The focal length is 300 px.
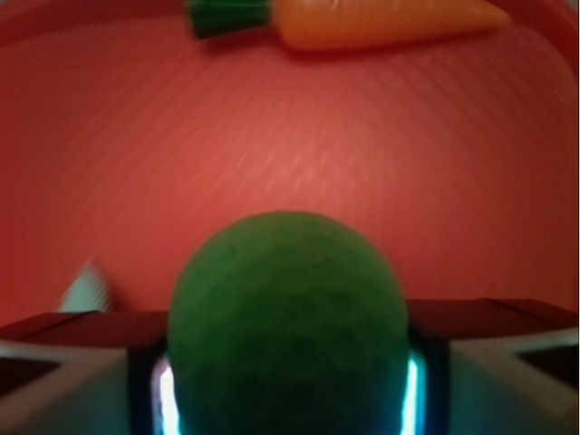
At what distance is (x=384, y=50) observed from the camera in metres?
0.120

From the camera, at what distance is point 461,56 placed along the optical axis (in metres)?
0.120

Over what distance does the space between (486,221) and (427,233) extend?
0.089 feet

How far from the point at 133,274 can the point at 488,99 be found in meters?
0.172

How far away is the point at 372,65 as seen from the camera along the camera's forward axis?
4.78 inches

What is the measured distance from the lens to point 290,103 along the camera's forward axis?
124 mm

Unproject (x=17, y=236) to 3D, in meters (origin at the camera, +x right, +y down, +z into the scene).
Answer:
(-0.120, 0.007, 0.130)

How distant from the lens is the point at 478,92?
121mm

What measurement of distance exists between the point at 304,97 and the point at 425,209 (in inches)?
2.75

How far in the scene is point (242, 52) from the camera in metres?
0.122

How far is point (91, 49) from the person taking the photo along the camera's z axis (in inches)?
4.78

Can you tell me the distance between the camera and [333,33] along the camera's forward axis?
108mm

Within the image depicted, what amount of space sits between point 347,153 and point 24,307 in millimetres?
167

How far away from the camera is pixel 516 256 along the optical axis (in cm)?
12.7

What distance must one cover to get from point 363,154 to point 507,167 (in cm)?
6.4

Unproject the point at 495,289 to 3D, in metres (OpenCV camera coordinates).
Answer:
(0.098, 0.030, 0.128)

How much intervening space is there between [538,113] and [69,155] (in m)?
0.209

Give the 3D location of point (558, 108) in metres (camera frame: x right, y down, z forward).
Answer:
(0.128, -0.051, 0.120)
